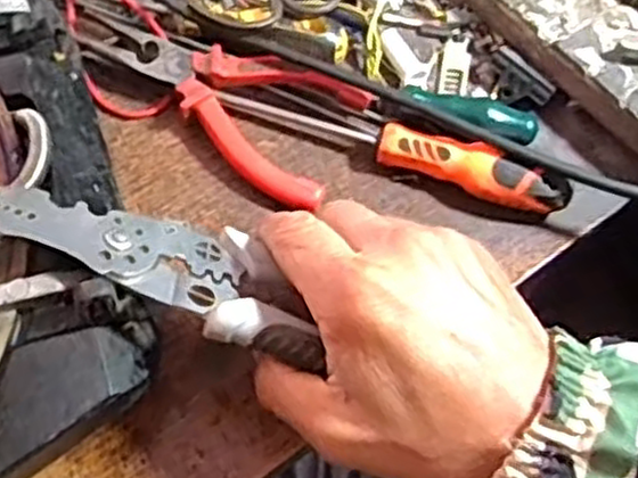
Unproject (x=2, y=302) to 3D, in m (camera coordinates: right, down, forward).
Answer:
(-0.114, 0.023, 0.305)

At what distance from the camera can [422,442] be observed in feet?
0.975

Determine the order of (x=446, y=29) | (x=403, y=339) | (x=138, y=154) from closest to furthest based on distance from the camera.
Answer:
(x=403, y=339) < (x=138, y=154) < (x=446, y=29)

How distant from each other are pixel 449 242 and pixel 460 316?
0.029 metres

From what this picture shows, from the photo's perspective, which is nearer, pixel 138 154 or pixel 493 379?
pixel 493 379

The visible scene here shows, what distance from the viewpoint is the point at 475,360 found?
29.6cm

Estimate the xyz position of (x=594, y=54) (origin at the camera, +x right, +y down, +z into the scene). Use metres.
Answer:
(0.139, -0.094, 0.435)

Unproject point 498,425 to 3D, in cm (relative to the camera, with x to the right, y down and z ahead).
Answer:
(6.1, 6.3, 29.0)

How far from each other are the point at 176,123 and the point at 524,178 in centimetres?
17.2

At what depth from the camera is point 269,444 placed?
0.359m

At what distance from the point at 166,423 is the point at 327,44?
0.663 ft

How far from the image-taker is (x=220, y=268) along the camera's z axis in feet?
1.091

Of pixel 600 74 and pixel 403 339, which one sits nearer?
pixel 403 339

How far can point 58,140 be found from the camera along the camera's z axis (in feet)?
1.176

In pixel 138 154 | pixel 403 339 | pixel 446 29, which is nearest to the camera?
pixel 403 339

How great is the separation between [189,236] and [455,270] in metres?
0.105

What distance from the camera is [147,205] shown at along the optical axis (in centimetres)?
40.4

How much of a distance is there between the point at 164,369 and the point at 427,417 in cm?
12.8

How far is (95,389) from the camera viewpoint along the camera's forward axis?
0.306 m

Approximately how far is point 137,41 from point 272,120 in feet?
0.258

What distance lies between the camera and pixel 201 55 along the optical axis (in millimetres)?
418

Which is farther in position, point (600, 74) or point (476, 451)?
point (600, 74)

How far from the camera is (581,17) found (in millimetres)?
446
